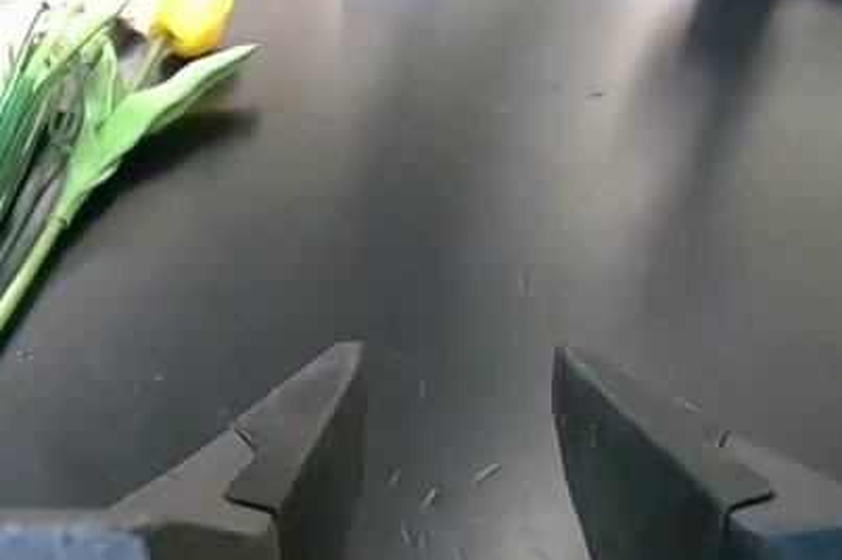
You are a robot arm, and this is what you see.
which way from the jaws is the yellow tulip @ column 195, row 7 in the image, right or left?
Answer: left
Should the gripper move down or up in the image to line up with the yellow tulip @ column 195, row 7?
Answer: up
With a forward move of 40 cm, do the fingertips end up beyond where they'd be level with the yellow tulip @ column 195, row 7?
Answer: yes
